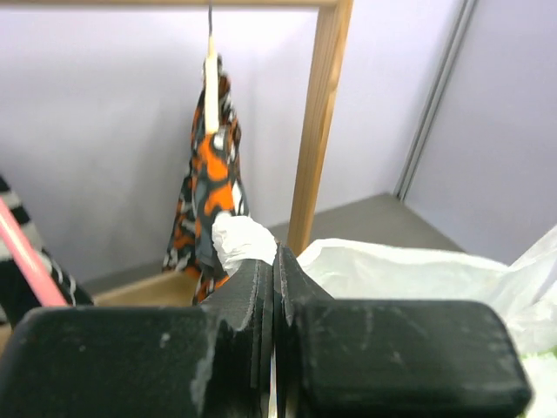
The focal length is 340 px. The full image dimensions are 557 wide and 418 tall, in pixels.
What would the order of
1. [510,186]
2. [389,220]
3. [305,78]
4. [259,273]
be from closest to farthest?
[259,273]
[305,78]
[510,186]
[389,220]

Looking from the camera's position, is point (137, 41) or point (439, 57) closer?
point (137, 41)

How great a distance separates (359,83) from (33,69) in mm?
619

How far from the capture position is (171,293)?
70.5 cm

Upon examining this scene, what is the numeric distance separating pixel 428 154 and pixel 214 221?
2.880 feet

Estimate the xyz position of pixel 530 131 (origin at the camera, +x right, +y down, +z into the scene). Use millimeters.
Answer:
(551, -175, 741)

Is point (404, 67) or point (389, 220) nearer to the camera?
point (404, 67)

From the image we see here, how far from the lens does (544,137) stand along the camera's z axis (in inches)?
28.36

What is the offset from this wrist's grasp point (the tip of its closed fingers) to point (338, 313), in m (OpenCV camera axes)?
(0.009, -0.008, -0.115)

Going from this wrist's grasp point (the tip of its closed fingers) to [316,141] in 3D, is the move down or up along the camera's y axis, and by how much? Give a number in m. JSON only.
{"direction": "up", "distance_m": 0.120}

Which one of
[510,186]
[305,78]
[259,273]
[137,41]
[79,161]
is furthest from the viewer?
[510,186]

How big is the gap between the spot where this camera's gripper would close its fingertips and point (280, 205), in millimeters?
749

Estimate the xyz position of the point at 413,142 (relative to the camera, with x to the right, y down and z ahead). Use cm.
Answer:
(39.5, -20.1, 99.9)

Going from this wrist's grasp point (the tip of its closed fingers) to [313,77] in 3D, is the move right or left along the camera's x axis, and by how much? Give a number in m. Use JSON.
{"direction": "right", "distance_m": 0.050}

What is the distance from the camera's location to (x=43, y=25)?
17.94 inches

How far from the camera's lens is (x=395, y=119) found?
2.993 ft

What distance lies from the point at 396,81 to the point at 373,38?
0.15 meters

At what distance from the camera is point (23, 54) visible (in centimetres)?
46.4

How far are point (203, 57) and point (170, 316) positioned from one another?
0.62 metres

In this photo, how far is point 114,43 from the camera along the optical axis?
0.51 m

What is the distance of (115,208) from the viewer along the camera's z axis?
26.40 inches

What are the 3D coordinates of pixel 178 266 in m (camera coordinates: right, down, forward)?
(-0.214, 0.117, 0.728)

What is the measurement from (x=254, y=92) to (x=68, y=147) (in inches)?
13.51

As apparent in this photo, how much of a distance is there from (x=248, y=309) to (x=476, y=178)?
0.95 m

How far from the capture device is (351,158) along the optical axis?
0.92 metres

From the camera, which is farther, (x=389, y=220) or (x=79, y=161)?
(x=389, y=220)

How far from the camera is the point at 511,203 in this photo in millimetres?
812
